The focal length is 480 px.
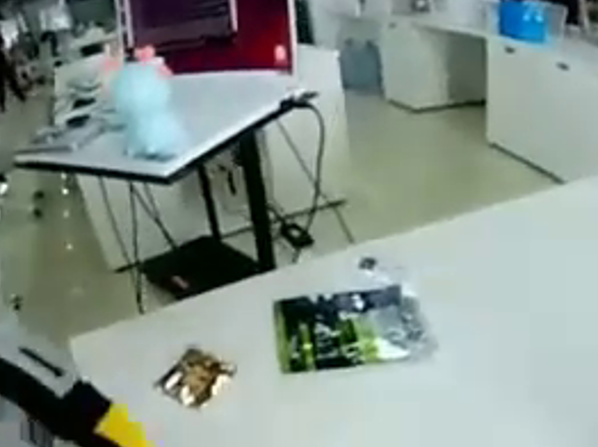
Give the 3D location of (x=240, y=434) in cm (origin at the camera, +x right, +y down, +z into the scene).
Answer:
(-4.3, 17.2, 36.3)

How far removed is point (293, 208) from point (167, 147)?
181.6 cm

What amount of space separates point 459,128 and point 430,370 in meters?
3.324

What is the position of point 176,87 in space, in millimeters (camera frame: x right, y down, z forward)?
(-161, -198, 651)

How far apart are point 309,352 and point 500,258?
0.297 meters

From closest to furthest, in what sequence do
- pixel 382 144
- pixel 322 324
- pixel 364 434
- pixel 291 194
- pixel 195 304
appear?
pixel 364 434 → pixel 322 324 → pixel 195 304 → pixel 291 194 → pixel 382 144

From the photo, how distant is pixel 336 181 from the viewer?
2308 millimetres

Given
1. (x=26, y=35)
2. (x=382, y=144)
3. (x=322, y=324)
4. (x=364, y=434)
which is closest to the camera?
(x=364, y=434)

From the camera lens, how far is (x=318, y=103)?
2.078 metres

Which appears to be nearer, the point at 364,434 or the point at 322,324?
the point at 364,434

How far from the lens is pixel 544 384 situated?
39.6 cm

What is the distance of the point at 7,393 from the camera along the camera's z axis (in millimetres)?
189

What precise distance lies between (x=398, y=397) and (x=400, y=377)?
2.5 cm

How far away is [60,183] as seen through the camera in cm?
318.2

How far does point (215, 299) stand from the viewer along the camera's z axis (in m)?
0.529

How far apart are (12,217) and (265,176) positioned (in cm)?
184.7

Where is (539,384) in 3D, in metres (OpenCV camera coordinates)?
(0.237, 0.131, 0.397)

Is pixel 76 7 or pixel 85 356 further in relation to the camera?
pixel 76 7

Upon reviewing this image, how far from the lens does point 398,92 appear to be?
3898 mm

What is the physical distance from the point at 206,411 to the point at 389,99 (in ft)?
13.141

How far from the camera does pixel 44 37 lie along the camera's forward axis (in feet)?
14.908

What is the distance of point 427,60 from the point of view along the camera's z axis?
3.593 metres
